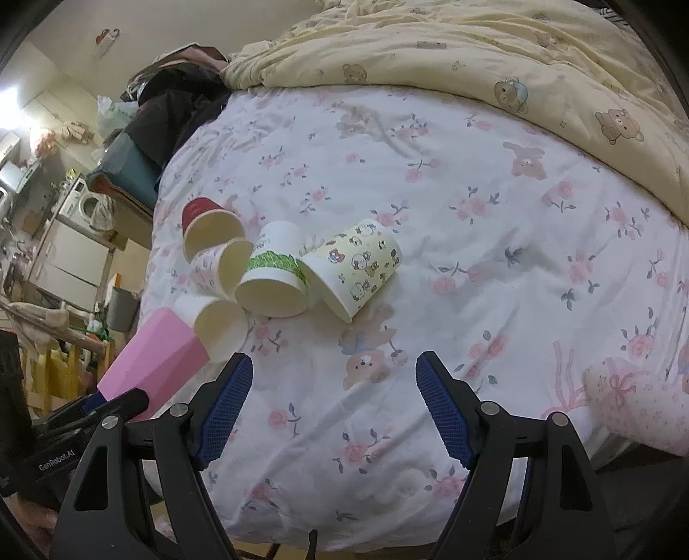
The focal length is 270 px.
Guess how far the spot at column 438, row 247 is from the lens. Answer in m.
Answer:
0.233 m
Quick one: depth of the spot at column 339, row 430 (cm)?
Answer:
19.6 cm
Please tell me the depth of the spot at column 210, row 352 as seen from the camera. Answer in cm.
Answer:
25.7 cm
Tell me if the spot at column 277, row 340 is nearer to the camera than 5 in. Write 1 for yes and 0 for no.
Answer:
0
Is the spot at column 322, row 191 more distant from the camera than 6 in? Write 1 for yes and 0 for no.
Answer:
1
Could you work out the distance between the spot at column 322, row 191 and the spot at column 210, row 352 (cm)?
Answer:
23.8 cm
